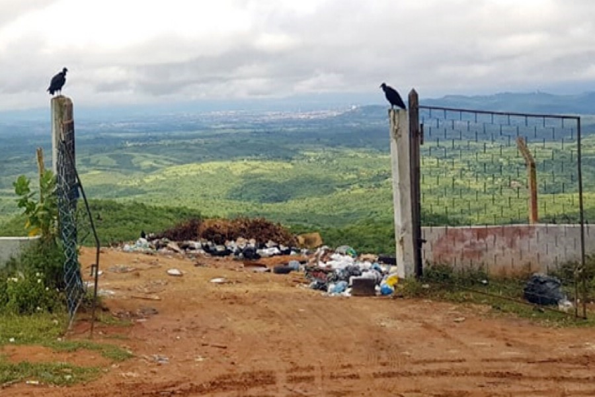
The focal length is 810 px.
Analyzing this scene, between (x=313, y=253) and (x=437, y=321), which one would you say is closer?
(x=437, y=321)

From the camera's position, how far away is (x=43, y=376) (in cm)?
648

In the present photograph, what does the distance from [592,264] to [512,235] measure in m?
1.14

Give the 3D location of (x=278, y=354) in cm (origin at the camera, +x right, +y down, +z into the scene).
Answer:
(-18, 146, 756)

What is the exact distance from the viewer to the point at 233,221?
1752 cm

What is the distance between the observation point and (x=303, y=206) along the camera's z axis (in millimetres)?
41969

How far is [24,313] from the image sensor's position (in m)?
8.84

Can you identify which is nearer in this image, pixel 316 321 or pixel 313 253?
pixel 316 321

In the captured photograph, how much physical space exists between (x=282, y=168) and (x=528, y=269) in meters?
54.7

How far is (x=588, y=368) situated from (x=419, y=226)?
4.08 metres

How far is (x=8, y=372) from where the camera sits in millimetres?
6527

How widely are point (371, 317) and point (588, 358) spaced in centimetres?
256

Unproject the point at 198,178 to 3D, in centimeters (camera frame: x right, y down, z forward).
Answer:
(-746, -152, 6100)

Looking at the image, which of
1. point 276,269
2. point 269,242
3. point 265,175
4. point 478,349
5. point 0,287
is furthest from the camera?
point 265,175

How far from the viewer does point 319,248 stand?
16.5 metres

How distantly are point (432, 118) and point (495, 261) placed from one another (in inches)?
85.0

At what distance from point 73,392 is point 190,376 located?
38.8 inches

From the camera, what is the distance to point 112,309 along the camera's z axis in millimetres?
9406

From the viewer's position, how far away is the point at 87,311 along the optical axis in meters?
8.97

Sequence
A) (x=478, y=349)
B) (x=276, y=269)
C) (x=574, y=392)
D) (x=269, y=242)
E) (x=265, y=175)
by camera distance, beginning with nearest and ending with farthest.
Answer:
(x=574, y=392)
(x=478, y=349)
(x=276, y=269)
(x=269, y=242)
(x=265, y=175)

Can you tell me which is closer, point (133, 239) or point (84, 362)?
point (84, 362)

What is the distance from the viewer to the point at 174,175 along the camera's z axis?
6425 centimetres

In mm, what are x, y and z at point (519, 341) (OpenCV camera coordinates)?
(2226, 1426, 8086)
